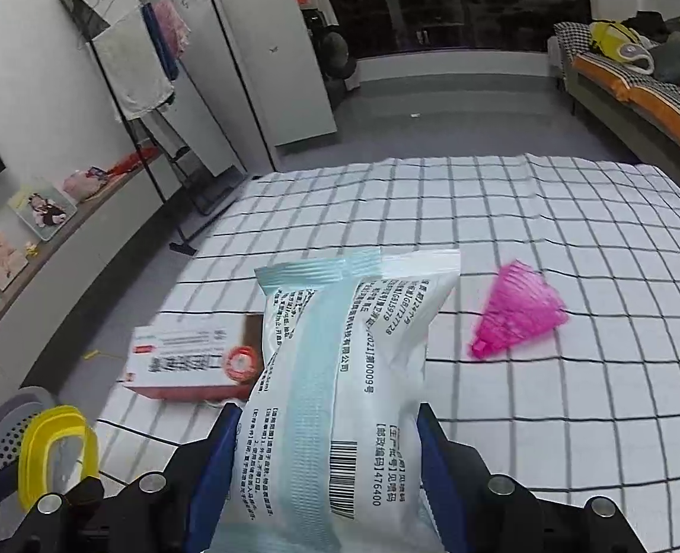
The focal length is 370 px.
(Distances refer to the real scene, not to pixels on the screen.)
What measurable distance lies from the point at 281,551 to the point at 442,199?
0.400m

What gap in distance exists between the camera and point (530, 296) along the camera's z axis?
223mm

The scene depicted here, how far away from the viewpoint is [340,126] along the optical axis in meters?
2.215

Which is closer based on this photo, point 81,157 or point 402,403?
point 402,403

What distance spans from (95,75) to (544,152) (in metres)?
2.134

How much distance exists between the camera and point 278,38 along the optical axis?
1.488 meters

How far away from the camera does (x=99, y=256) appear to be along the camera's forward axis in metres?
1.095

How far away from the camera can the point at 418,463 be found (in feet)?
0.294

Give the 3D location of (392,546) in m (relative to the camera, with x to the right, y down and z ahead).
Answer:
(0.016, 0.074, 0.080)

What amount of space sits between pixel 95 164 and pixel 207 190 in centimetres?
59.7

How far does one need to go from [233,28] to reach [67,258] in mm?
1307

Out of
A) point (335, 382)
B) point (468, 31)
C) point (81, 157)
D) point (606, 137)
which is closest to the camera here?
point (335, 382)

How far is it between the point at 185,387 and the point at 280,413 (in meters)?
0.166

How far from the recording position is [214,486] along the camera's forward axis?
7.4 centimetres

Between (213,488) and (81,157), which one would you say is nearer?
(213,488)

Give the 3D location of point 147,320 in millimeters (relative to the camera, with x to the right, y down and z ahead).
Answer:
(-664, 134, 1133)

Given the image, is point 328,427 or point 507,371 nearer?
point 328,427

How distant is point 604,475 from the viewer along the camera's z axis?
152mm

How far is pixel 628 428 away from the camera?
0.168 m

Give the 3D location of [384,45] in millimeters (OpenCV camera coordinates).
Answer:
(408, -2088, 2788)

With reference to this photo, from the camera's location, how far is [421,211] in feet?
1.319

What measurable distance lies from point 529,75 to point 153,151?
2.878m

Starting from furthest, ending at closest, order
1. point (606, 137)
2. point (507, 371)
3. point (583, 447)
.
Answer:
point (606, 137) → point (507, 371) → point (583, 447)
